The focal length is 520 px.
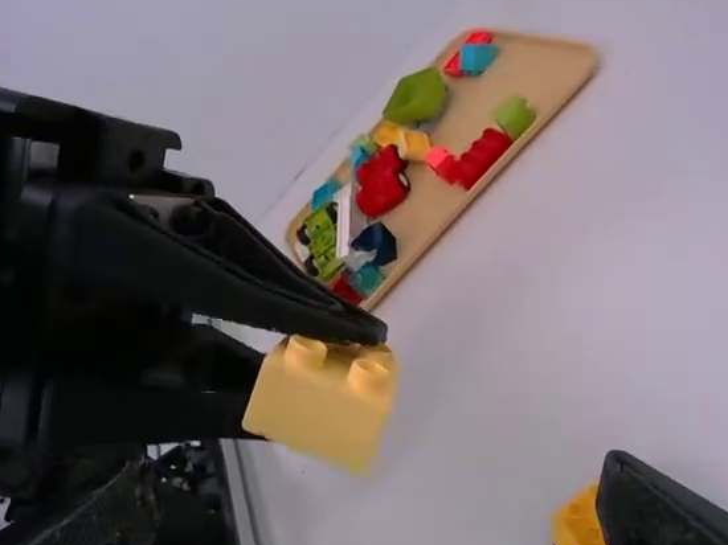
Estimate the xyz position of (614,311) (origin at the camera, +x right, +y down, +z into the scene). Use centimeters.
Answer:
(17.3, 2.7, 35.3)

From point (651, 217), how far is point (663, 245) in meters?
0.028

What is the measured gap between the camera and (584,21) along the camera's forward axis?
1.819ft

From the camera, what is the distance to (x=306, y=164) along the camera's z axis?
32.89 inches

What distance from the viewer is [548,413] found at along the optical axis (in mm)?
345

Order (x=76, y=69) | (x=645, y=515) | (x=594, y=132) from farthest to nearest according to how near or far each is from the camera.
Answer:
(x=76, y=69)
(x=594, y=132)
(x=645, y=515)

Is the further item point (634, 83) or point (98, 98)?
point (98, 98)

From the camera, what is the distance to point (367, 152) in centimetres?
67.4

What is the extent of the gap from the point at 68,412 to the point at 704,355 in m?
0.325

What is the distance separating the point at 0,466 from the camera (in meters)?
0.136

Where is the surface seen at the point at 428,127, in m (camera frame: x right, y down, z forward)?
(0.079, -0.178, 0.646)

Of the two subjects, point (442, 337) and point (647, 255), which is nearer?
point (647, 255)

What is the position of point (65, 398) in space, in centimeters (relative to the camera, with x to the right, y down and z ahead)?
(-7.1, 3.0, 12.3)

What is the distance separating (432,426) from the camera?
15.88 inches

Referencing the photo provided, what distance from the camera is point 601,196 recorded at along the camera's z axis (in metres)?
0.413

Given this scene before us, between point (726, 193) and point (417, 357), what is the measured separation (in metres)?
0.258

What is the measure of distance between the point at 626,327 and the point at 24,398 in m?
0.336

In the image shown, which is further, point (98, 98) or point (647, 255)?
point (98, 98)

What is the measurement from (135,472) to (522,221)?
417 millimetres

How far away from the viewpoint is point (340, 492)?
429mm

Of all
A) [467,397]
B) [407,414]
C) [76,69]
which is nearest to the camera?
[467,397]

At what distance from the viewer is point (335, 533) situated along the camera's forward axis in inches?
16.15

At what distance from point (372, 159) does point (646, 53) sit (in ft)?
0.995
